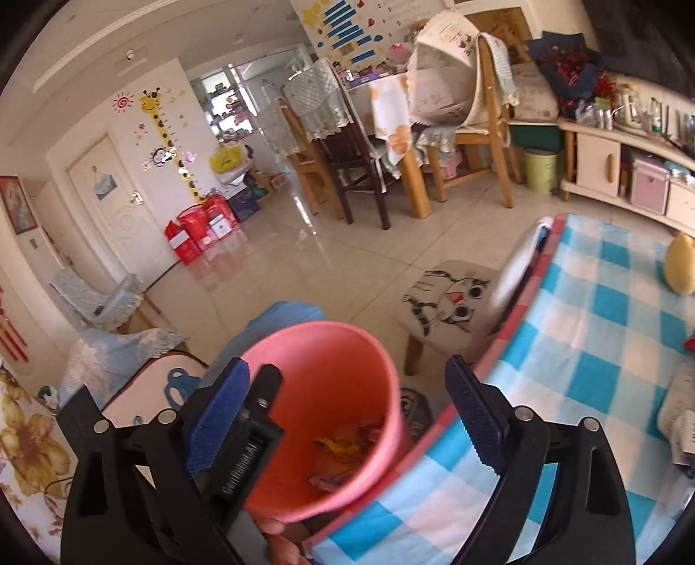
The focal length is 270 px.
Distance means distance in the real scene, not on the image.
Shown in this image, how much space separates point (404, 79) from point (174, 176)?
8.814 feet

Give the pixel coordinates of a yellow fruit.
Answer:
(680,270)

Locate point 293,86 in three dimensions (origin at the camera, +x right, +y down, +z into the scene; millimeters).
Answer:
(-273, -982, 1014)

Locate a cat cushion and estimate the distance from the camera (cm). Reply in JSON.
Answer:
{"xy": [452, 300], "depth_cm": 56.2}

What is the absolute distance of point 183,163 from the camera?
238.7 cm

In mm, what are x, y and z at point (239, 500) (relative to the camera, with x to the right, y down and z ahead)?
(-48, 93, 82)

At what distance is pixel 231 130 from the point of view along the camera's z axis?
317.6cm

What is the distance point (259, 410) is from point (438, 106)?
4.719 feet

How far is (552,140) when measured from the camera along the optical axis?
0.92m

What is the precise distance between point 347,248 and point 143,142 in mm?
2765

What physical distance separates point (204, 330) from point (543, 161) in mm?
2128

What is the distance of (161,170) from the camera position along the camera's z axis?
225.7 cm

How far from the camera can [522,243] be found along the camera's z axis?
0.31 metres

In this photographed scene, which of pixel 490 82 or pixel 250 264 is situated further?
pixel 250 264

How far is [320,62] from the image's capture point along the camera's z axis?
2.691 ft

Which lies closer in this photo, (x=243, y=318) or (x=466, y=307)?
(x=466, y=307)

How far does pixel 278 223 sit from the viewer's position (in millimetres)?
2231

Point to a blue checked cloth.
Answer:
(587, 348)

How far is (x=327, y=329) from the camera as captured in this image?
291 millimetres

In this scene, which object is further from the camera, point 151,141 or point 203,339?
point 151,141
